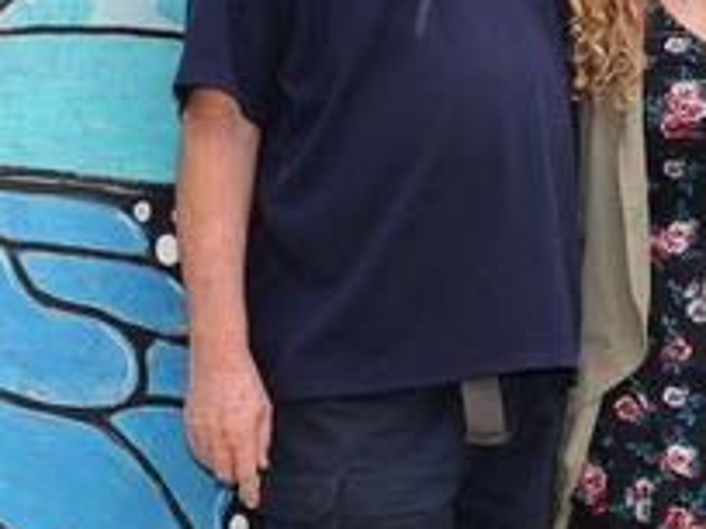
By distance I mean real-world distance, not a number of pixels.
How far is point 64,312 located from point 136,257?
149mm

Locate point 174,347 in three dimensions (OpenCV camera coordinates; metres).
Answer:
(-0.29, 0.14, 3.86)

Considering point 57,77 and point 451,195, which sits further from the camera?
point 57,77

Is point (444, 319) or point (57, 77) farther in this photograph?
point (57, 77)

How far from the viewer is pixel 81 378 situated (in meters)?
3.84

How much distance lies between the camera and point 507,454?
134 inches

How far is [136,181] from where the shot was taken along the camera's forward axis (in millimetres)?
3851

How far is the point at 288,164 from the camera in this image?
11.0 ft

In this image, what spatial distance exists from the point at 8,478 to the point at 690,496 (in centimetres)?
114

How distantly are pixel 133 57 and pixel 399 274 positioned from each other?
820 mm

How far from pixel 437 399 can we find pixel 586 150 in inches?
17.5

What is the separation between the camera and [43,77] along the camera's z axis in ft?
12.6

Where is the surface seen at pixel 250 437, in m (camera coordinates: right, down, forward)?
(-0.14, 0.24, 3.28)

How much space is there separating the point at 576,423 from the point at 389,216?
424 millimetres

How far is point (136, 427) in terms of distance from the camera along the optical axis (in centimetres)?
386

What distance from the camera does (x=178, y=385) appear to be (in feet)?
12.7

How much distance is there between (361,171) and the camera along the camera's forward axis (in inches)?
129

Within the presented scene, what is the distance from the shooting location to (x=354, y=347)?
10.7 ft

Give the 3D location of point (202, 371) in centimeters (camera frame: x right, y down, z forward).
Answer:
(-21, 15, 332)

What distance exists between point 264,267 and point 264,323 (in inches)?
3.3
